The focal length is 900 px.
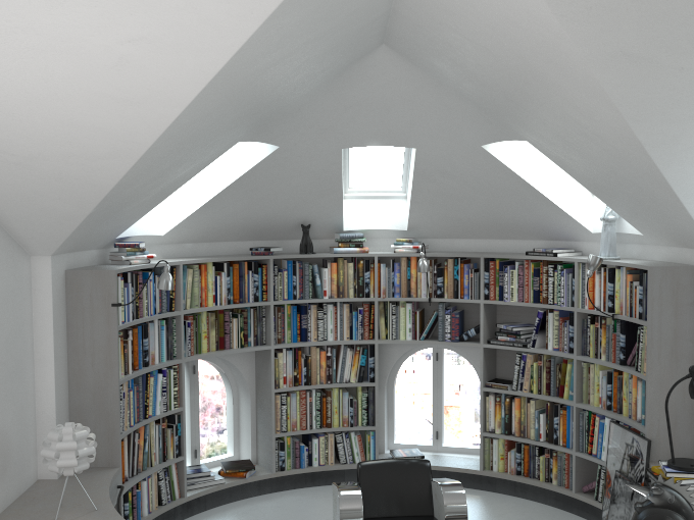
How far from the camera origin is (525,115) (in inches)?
215

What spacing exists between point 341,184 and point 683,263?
2.73 meters

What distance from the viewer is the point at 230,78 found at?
13.3 feet

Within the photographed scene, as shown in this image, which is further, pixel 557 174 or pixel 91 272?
pixel 557 174

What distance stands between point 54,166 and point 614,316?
4.13m

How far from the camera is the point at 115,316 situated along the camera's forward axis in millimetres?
6187

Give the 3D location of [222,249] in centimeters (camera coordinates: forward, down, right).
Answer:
(782, -9, -107)

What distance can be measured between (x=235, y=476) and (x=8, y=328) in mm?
2812

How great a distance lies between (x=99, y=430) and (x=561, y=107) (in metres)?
3.77

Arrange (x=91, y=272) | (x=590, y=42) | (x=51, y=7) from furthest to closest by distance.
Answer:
1. (x=91, y=272)
2. (x=590, y=42)
3. (x=51, y=7)

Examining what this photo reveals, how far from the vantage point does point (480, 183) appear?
23.7 ft

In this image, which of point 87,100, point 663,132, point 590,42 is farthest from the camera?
point 663,132

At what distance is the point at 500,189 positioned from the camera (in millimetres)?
7194

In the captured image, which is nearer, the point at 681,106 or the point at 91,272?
the point at 681,106

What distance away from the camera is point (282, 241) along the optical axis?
809 centimetres

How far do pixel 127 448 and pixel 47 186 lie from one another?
240cm

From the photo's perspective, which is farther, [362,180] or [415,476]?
[362,180]

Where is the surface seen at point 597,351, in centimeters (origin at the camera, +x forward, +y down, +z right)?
(697, 71, 194)

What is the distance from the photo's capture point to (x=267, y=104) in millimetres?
5459

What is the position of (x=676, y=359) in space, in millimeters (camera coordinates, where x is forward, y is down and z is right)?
(6208, 688, 2277)

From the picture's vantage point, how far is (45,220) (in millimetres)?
5332

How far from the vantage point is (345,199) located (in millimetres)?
8099

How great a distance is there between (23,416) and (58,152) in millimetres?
2055
